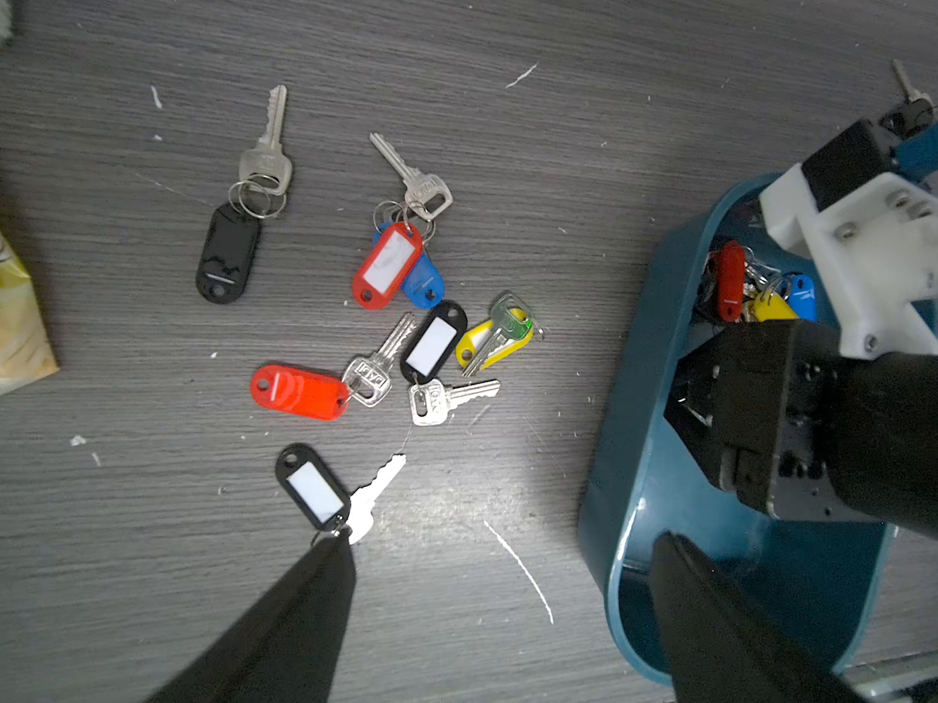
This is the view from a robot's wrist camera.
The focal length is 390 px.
**Suppose the black tag at [439, 333] stays put and the black-tagged key at [233, 232] is blown toward it. Would the black-tagged key at [233, 232] drift to the right in the photo?
(A) yes (B) no**
(A)

**Spin the picture half a turn in its own plane. Which side of the black-tagged key at [233, 232] is the red tag at [377, 282] on then, right or left?
(A) left (B) right**
(A)

